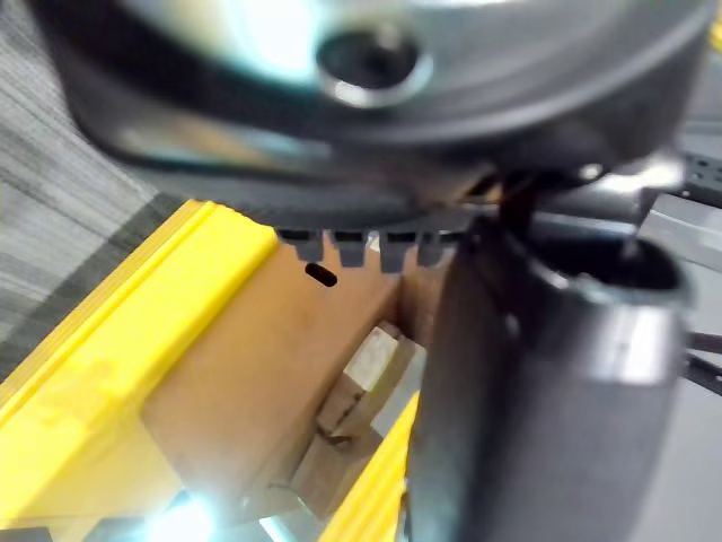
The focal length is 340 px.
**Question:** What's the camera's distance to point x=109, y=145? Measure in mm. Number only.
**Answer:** 49

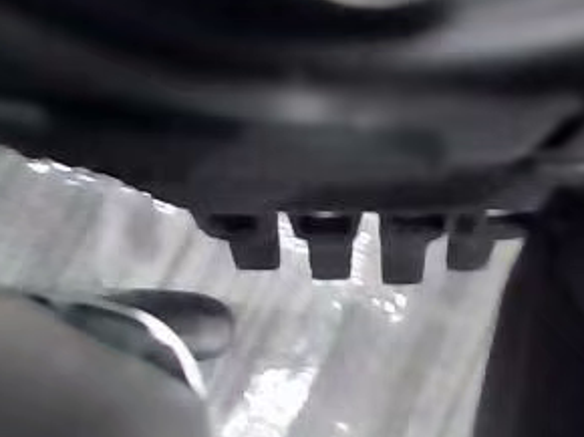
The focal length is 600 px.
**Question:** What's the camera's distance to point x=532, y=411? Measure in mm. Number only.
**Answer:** 53

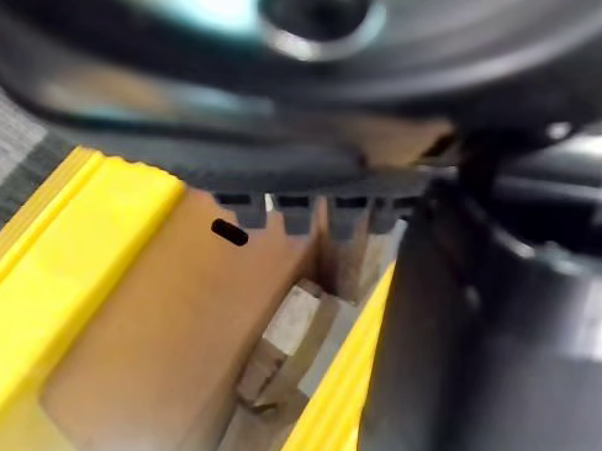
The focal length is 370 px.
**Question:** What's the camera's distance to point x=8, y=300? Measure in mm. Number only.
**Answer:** 552

